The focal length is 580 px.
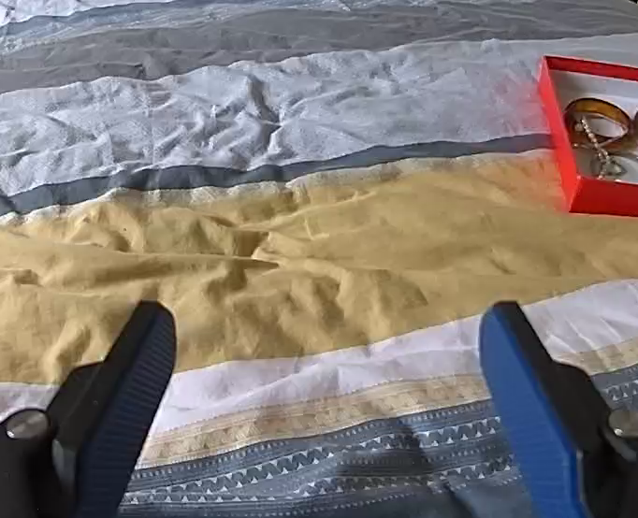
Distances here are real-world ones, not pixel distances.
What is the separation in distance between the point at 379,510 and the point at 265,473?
0.058 metres

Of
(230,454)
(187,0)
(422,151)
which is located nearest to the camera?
(230,454)

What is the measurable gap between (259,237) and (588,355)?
9.34 inches

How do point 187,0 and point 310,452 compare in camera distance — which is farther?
point 187,0

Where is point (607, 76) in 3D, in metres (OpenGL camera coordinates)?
(0.312, 0.186, -0.539)

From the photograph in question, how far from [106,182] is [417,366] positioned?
28.3 centimetres

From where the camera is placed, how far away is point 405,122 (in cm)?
50.9

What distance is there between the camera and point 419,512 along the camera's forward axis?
0.865ft

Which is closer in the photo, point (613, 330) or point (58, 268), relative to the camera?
point (613, 330)

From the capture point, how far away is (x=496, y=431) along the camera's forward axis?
29.0 centimetres

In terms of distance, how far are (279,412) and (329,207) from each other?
7.26 inches

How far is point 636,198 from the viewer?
0.409 m

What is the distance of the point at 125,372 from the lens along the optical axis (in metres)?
0.096

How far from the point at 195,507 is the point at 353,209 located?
250 millimetres

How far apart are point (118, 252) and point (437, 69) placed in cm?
38.1

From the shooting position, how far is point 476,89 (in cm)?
55.0

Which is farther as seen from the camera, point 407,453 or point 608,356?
point 608,356

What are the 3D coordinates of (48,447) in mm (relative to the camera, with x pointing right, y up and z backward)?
(-40, -30, -77)

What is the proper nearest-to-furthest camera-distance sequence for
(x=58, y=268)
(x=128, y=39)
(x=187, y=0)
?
1. (x=58, y=268)
2. (x=128, y=39)
3. (x=187, y=0)

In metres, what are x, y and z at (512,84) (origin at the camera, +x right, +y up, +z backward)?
(0.204, 0.179, -0.560)

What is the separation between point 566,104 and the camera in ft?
1.778

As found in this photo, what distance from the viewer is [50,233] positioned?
0.399m

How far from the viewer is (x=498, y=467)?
286 millimetres
